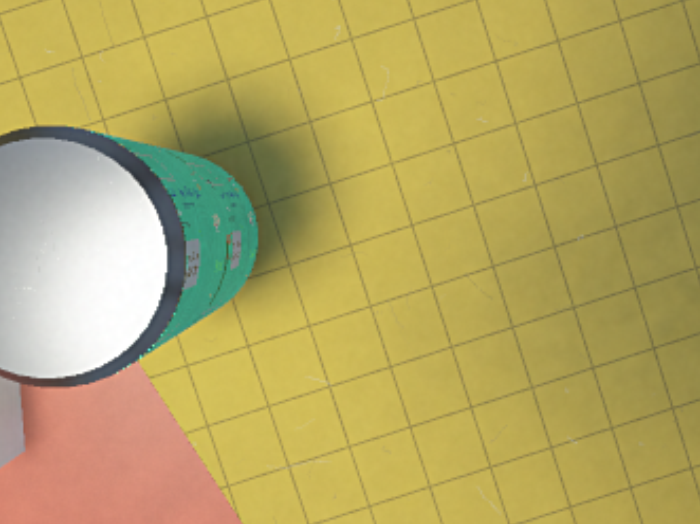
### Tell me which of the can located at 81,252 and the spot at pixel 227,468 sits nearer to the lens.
the can located at 81,252

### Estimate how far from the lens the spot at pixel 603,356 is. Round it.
28 cm

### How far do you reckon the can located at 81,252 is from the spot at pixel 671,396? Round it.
25 cm

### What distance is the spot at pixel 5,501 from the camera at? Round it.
31 cm

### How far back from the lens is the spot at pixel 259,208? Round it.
29 cm

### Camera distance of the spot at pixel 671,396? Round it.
28 cm

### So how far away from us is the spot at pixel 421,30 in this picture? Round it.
27 cm

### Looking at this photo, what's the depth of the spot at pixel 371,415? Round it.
29 cm

